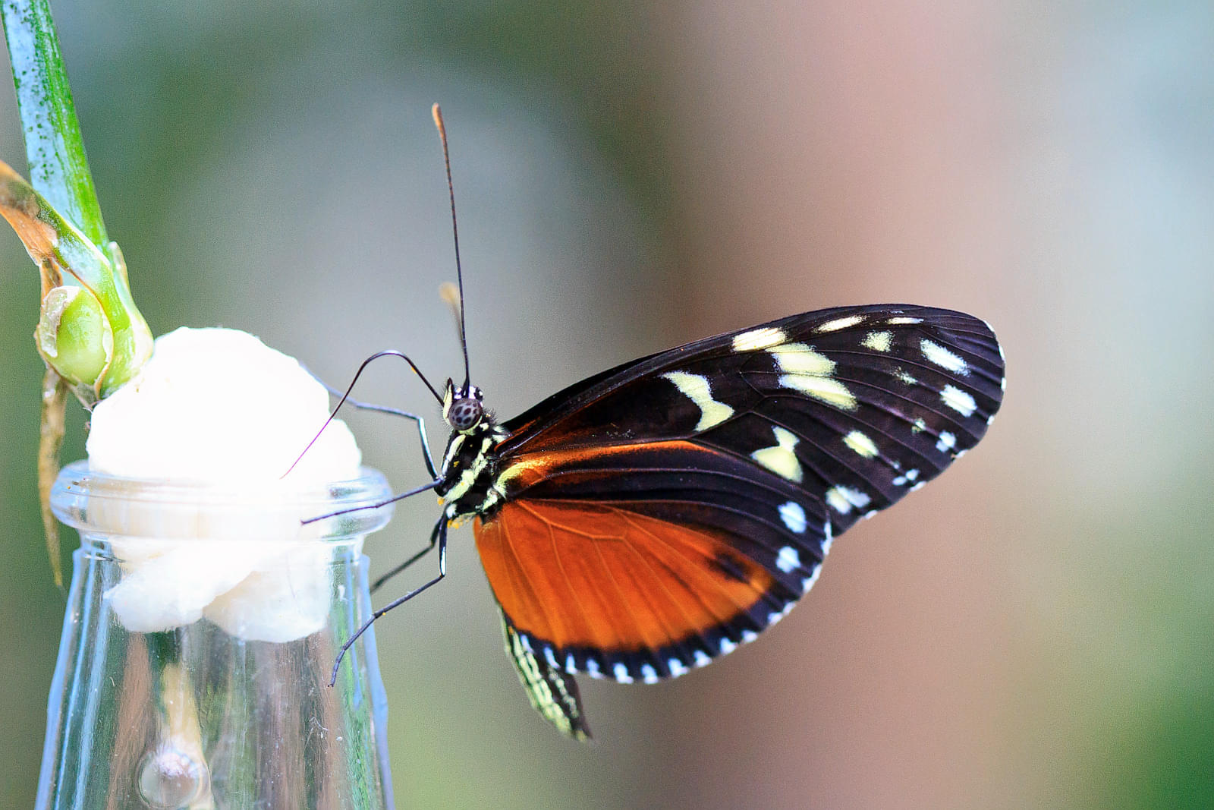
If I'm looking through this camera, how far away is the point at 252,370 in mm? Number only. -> 62
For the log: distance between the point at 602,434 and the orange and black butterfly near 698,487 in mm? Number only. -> 9
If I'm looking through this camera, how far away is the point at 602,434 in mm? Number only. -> 88
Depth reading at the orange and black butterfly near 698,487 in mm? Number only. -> 92
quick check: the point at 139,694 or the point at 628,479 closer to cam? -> point at 139,694
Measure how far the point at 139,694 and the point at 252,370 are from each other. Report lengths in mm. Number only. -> 16
